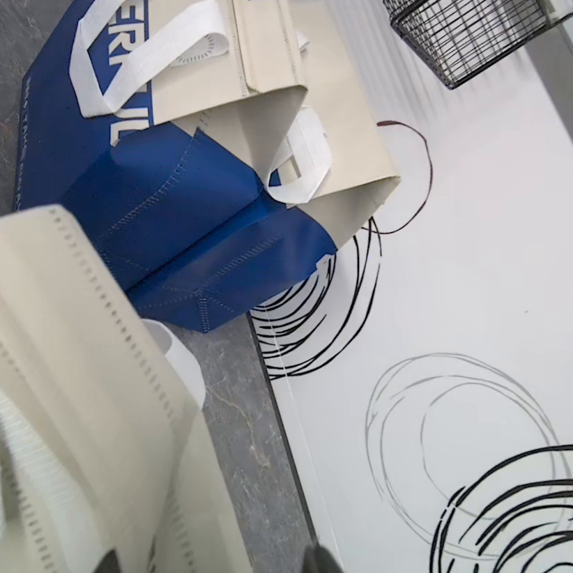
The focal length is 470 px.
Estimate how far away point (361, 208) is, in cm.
36.4
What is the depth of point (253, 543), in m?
0.48
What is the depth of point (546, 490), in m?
0.45
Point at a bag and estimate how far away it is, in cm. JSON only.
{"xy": [253, 256], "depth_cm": 41.3}
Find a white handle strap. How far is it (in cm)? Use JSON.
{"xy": [304, 146], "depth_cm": 34.8}
